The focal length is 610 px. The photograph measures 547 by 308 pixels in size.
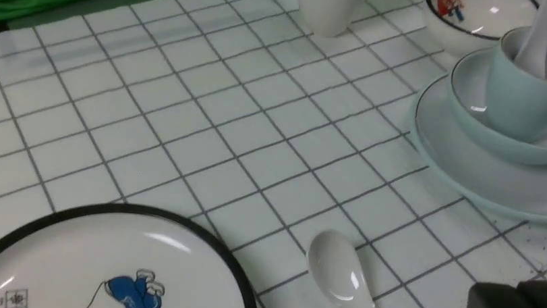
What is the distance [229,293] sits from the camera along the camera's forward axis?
383 mm

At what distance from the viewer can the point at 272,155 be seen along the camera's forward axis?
1.626 feet

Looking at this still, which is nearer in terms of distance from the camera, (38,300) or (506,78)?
(38,300)

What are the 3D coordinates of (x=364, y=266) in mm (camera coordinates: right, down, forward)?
(64, 79, 423)

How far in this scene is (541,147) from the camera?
0.47 meters

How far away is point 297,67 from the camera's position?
1.910 feet

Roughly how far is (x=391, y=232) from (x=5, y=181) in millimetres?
288

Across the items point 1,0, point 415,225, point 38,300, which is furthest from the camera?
point 1,0

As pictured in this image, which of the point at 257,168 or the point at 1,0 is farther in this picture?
the point at 1,0

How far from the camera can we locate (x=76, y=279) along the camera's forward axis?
0.39 metres

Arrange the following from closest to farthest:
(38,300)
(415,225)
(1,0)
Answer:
1. (38,300)
2. (415,225)
3. (1,0)

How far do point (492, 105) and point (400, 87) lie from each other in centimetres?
9.1

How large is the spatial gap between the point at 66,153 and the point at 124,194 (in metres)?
0.07

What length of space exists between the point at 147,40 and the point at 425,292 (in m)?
0.35

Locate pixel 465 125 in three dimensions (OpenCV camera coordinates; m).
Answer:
(0.160, -0.023, 0.510)

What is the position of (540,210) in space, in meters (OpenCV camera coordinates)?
(0.210, 0.044, 0.477)

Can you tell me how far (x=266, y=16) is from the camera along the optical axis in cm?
63.4

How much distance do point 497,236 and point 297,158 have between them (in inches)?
6.49

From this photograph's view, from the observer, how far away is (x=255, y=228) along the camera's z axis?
0.44 m

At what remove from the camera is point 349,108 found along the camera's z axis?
545mm

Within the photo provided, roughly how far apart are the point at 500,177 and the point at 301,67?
0.679ft

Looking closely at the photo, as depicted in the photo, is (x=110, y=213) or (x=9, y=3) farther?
(x=9, y=3)

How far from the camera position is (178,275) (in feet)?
1.31
